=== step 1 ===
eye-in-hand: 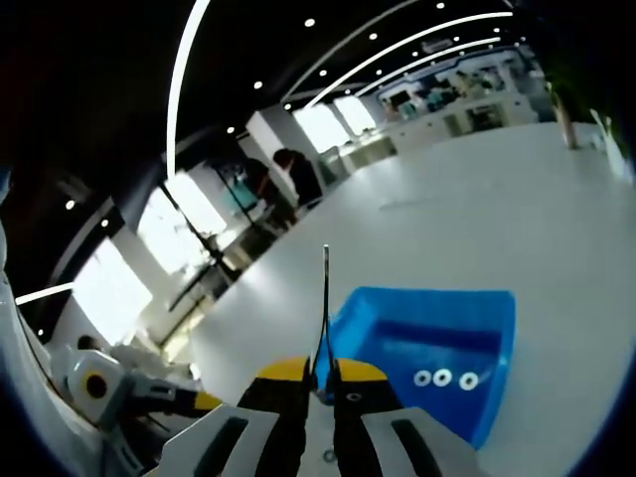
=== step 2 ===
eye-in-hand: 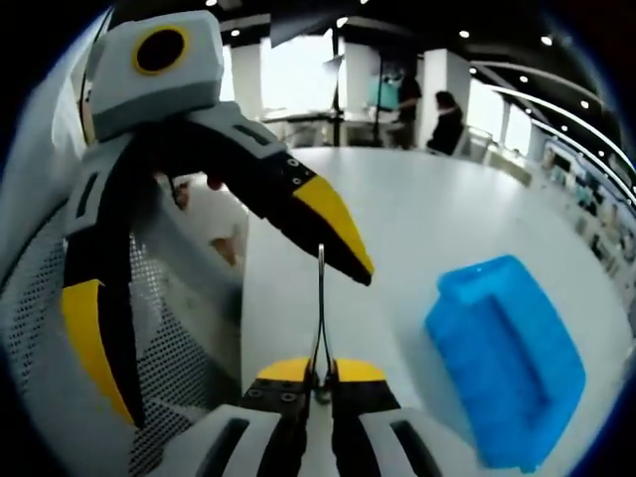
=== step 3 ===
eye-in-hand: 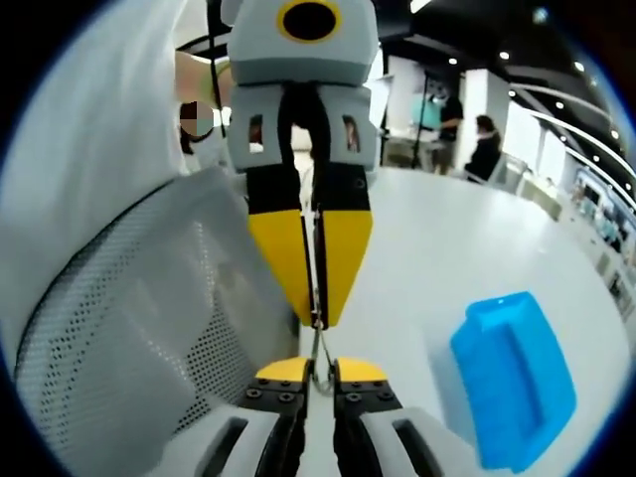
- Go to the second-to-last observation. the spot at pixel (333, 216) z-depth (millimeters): 95
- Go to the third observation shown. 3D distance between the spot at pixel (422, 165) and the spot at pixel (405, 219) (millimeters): 2058
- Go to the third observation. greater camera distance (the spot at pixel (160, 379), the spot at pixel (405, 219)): spot at pixel (405, 219)
